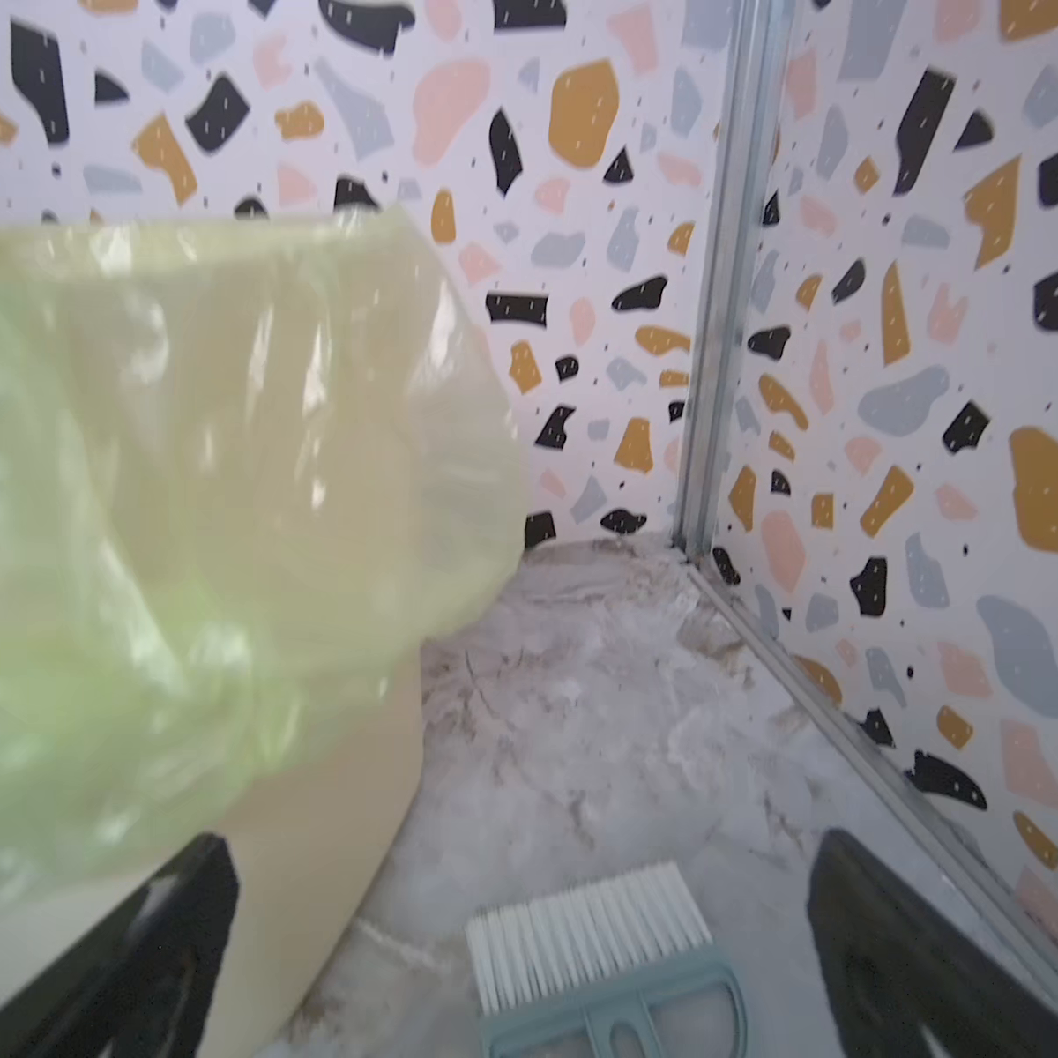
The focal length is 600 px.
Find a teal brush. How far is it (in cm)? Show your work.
Pixel: (578, 957)
Endpoints: (479, 992), (724, 957)
Apparent size = √((724 - 479)² + (992 - 957)²) = 247 px
Actual size ≈ 10.6 cm
Distance from the camera = focal length · actual size / apparent size = 600 · 10.6 / 247 = 25.7 cm
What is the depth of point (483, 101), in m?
0.424
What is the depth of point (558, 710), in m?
0.382
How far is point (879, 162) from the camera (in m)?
0.373
